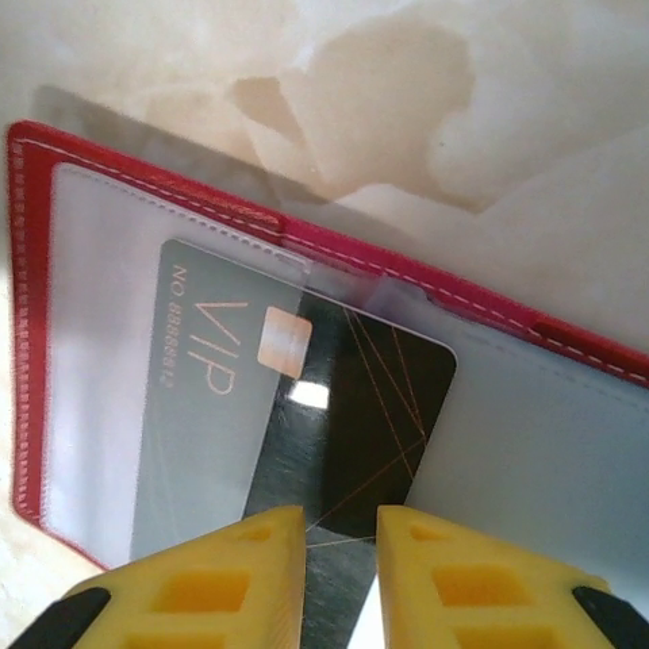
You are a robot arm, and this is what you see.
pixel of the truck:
Not visible
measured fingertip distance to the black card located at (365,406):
2.4 cm
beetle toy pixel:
Not in view
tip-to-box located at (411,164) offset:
Box not found
